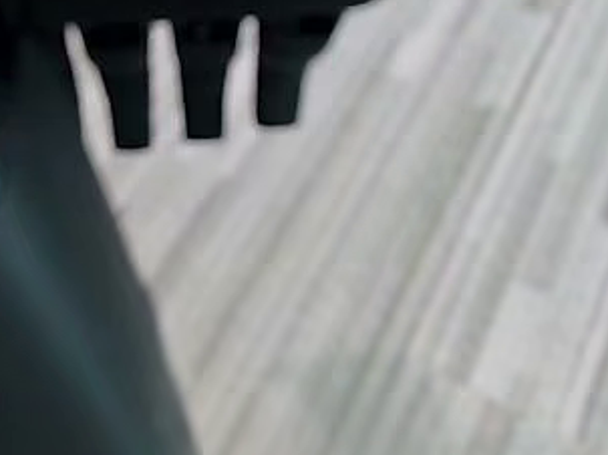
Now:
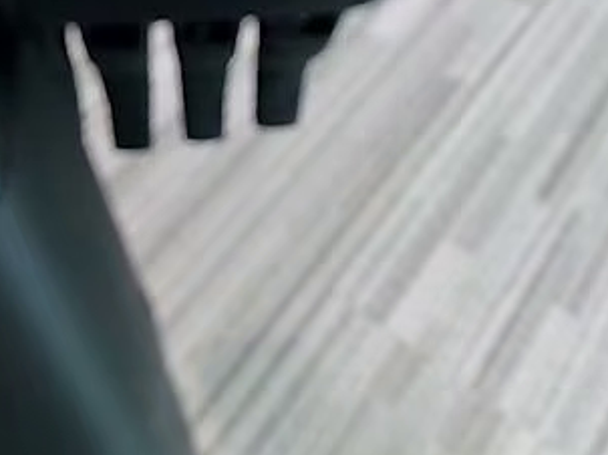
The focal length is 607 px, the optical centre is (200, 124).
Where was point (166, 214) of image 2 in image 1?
[220, 301]
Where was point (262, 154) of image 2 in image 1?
[304, 218]
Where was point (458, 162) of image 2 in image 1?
[509, 194]
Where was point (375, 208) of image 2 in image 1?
[432, 259]
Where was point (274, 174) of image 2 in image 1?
[322, 240]
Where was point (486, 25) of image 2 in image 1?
[509, 46]
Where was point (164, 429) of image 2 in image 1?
on the gripper
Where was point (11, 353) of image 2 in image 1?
on the gripper
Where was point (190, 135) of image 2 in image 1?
on the gripper
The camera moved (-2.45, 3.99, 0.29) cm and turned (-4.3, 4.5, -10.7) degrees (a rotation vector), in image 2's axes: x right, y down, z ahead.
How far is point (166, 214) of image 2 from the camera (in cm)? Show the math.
Same point in image 1: (220, 301)
Lens distortion: small
With the camera's turn undone = (220, 301) rotated by (4.3, -4.5, 10.7) degrees = (144, 249)
Shift in y = 249 - 214 = 35 px
Pixels from centre = 249 - 124 = 125 px
Depth = (focal length · move down - pixels from centre · move ahead) / shift = (607 · 3.99 - 125 · 0.29) / 35 = (2421.93 - 36.25) / 35 = 2385.68 / 35 = 68.2 cm
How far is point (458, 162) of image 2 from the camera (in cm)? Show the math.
Same point in image 1: (509, 194)
Lens distortion: small
With the camera's turn undone = (509, 194) rotated by (4.3, -4.5, 10.7) degrees = (436, 196)
Shift in y = 196 - 162 = 34 px
Pixels from centre = 196 - 124 = 72 px
Depth = (focal length · move down - pixels from centre · move ahead) / shift = (607 · 3.99 - 72 · 0.29) / 34 = (2421.93 - 20.88) / 34 = 2401.05 / 34 = 70.6 cm
